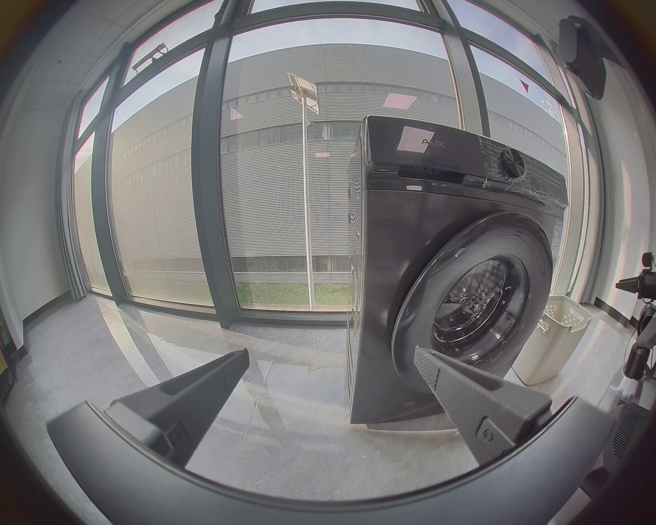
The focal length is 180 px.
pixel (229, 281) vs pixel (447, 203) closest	Pixel (447, 203)
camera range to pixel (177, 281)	105.4 cm
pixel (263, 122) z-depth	75.1 cm
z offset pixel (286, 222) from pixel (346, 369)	21.0 cm
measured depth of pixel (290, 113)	73.3 cm
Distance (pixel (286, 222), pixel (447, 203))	79.2 cm
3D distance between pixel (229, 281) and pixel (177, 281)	50.4 cm
